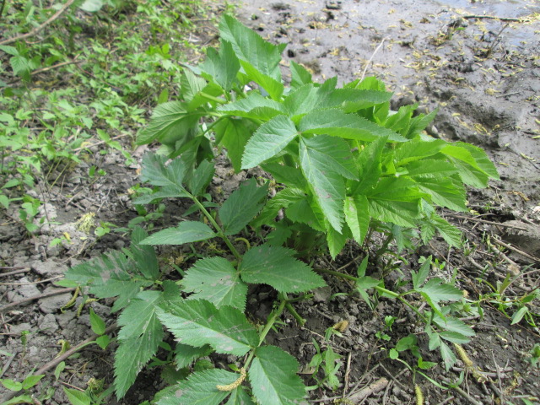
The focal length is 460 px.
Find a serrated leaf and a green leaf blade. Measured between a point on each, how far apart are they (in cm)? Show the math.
Serrated leaf: pixel (345, 126), depth: about 41.9 cm
Green leaf blade: pixel (210, 326), depth: about 43.7 cm
Difference in the image plane: about 22.7 cm
Depth difference = 43.7 - 41.9 = 1.8 cm
Distance = sqrt(difference in the image plane^2 + depth difference^2) = sqrt(22.7^2 + 1.8^2) = 22.8 cm
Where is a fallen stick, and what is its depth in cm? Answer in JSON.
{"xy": [492, 18], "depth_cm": 120.3}
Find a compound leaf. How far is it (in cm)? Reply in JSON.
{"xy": [137, 338], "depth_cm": 47.1}
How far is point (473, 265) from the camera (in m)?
0.646
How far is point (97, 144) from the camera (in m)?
0.792
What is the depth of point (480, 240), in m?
0.682
